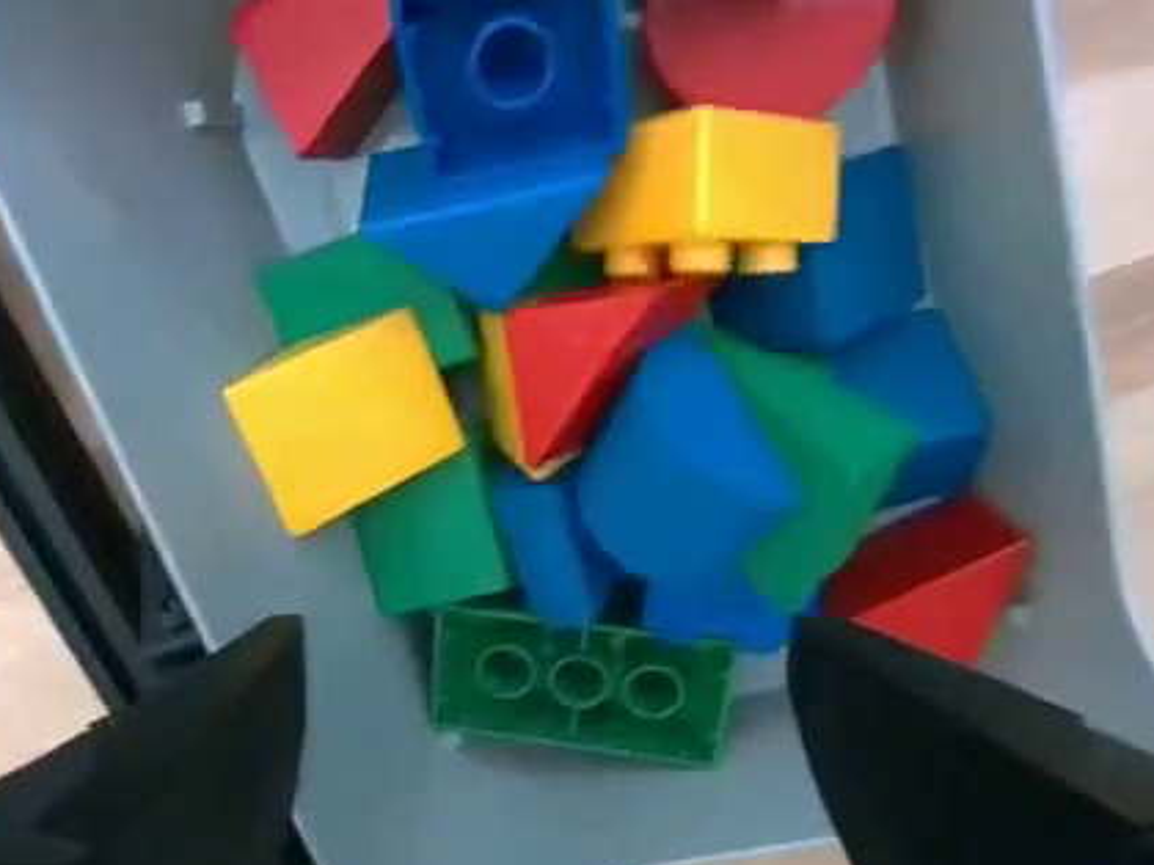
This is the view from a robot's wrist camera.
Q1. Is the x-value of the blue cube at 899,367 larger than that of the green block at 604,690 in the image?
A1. yes

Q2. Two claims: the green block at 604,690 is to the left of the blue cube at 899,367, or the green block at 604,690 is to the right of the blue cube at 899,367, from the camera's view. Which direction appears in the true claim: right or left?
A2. left

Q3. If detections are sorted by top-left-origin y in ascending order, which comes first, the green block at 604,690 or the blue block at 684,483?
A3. the blue block

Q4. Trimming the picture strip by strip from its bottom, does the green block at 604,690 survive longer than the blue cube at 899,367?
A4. no

